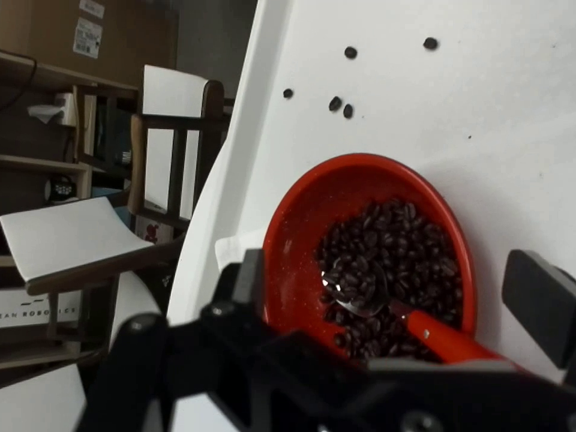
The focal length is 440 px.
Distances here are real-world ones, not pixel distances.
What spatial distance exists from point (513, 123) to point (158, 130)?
0.910 metres

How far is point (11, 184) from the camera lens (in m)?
1.576

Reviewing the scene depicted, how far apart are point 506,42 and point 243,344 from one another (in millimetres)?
247

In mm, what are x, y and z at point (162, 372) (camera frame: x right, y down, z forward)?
(-26, 33, 93)

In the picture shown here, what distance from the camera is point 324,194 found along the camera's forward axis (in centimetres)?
30.3

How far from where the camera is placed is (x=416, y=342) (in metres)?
0.264

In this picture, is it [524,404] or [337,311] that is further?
[337,311]

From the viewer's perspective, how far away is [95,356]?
1498 millimetres

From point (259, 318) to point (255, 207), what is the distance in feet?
1.040

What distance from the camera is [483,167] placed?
0.829 ft

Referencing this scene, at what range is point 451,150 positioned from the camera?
0.276 metres

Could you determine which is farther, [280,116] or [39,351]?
[39,351]

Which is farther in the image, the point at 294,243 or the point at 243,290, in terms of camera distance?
the point at 294,243

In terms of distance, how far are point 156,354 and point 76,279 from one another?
102.4 cm

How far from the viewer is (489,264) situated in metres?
0.249

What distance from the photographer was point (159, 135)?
103.0 cm

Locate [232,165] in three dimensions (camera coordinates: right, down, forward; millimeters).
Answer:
(-54, -49, 432)
